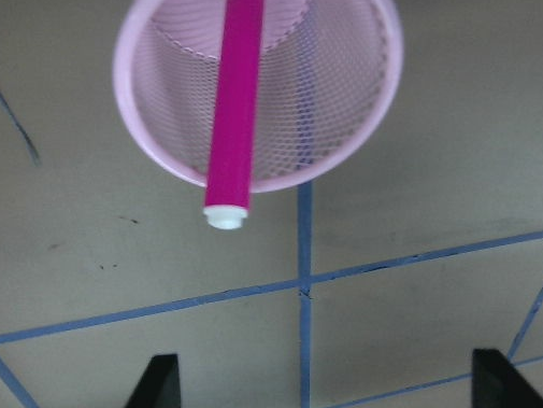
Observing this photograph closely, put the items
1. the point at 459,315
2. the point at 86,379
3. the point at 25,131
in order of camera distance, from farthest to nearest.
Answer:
the point at 459,315
the point at 86,379
the point at 25,131

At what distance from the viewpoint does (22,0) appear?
0.709 feet

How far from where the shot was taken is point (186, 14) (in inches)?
8.91

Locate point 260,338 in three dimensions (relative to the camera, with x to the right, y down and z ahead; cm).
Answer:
(-0.9, 11.6, 43.9)

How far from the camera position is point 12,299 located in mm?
345

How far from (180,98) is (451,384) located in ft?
1.72

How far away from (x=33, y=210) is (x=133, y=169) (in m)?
0.06

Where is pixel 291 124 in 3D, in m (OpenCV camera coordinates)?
(0.008, -0.033, 0.203)

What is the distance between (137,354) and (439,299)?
0.27 m

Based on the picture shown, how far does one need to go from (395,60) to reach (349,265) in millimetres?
255

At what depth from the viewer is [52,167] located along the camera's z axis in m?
0.28

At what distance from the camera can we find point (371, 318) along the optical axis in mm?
451

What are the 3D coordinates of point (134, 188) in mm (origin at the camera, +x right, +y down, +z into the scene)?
(-81, -9, 300)

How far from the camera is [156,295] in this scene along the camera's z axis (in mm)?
371

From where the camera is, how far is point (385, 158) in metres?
0.32

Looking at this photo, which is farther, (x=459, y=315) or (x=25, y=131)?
(x=459, y=315)

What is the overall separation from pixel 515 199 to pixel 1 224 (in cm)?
35.3

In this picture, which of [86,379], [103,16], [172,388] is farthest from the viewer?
[86,379]

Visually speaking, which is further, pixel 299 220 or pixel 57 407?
pixel 57 407

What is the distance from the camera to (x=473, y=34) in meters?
0.27

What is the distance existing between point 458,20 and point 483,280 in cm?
26.3

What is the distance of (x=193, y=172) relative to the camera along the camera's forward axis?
0.578 ft

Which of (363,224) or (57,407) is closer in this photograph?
(363,224)
